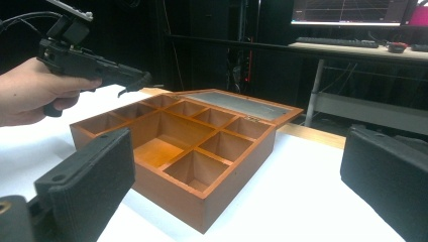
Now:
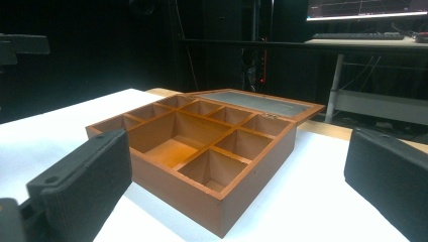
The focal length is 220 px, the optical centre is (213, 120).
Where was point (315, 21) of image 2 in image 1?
[299, 25]
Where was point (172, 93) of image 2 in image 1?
[157, 91]
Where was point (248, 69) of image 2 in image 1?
[233, 67]
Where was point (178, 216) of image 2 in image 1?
[162, 213]
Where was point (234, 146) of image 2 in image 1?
[217, 148]
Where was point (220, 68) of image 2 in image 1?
[206, 66]
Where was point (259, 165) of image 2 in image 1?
[240, 167]
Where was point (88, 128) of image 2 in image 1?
[72, 126]
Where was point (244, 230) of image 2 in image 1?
[224, 226]
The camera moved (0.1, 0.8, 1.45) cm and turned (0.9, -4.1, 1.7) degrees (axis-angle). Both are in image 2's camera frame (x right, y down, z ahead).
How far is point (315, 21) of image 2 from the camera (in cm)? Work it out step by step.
In image 1: (299, 25)
Lens distortion: small
Corrected for the turn = (299, 25) rotated by (-0.9, 4.1, -1.7) degrees = (314, 23)
Shift in y = 23 - 21 = 2 px, too small to triangulate
Depth ≈ 141.8 cm
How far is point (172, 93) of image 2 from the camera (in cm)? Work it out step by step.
In image 1: (157, 91)
Lens distortion: small
Corrected for the turn = (157, 91) rotated by (-0.9, 4.1, -1.7) degrees = (173, 96)
Shift in y = 96 - 93 = 3 px, too small to triangulate
Depth ≈ 70.6 cm
